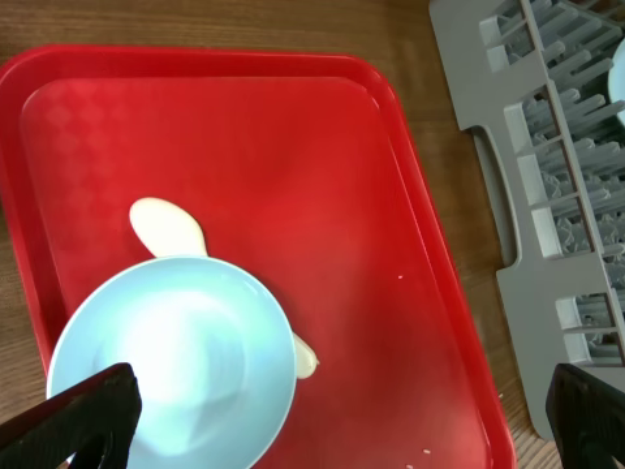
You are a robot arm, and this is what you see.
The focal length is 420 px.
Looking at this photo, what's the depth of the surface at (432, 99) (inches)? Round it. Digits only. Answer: 17
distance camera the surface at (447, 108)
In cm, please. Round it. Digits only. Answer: 44
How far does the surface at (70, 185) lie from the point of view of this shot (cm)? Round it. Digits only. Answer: 26
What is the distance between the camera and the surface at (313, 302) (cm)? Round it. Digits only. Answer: 31
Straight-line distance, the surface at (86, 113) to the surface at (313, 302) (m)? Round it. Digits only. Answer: 0.19
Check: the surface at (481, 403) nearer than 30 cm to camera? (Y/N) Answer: N
